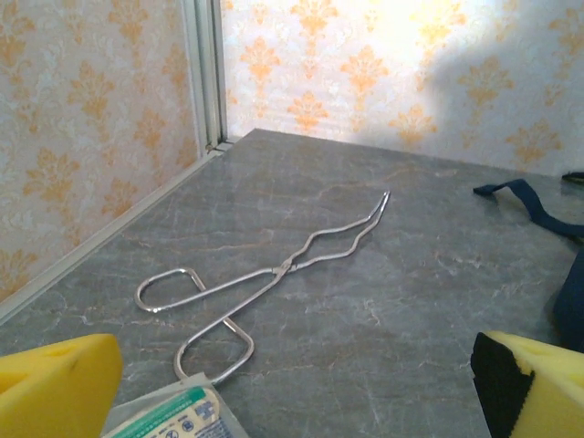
Question: Of the two, point (563, 199) and the small green-labelled packet at (173, 415), which is closest to the camera?
Answer: The small green-labelled packet at (173, 415).

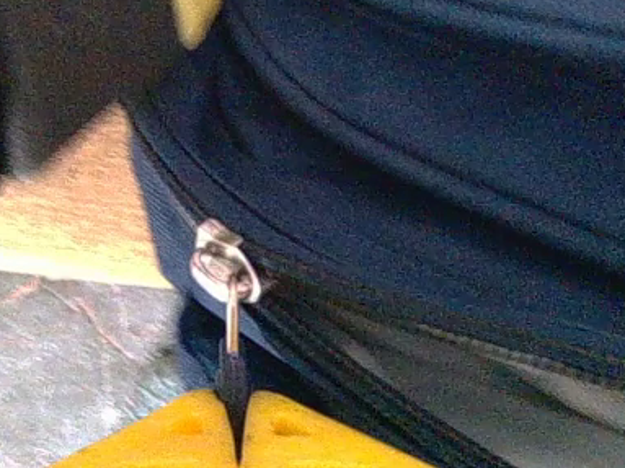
Question: Of the two, the tan case at (43, 219) and point (0, 59), which is closest to the camera?
Answer: Point (0, 59).

